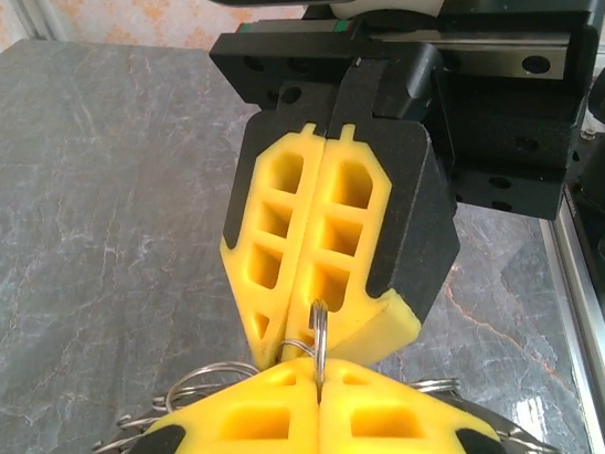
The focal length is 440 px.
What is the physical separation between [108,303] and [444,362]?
0.820 feet

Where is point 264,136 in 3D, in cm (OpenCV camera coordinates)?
(-1.0, -2.4, 11.7)

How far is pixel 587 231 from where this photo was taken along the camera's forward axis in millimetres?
347

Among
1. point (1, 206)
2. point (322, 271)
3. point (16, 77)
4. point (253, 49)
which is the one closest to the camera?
point (322, 271)

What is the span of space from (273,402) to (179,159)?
40.7 cm

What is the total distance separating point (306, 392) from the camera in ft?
0.25

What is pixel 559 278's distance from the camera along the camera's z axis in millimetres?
331

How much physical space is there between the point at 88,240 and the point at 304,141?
0.33 meters

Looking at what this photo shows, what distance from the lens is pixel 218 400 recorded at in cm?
7.3

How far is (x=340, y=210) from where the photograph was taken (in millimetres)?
102

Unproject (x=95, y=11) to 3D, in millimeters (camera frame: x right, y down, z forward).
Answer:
(-328, -341, 684)

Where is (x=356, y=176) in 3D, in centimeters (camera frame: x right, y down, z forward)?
(1.3, -1.2, 10.5)

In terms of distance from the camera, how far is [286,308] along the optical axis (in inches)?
4.20

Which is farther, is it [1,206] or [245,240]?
[1,206]

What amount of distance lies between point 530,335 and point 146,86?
50.5 centimetres

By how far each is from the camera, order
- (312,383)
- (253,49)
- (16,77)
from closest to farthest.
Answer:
(312,383)
(253,49)
(16,77)

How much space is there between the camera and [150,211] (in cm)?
40.0

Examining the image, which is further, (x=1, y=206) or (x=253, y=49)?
(x=1, y=206)

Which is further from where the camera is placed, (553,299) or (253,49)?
(553,299)

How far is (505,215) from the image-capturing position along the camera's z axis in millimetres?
376

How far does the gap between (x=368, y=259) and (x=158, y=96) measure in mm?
504

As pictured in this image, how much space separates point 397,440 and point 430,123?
80mm

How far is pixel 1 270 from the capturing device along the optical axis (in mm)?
361
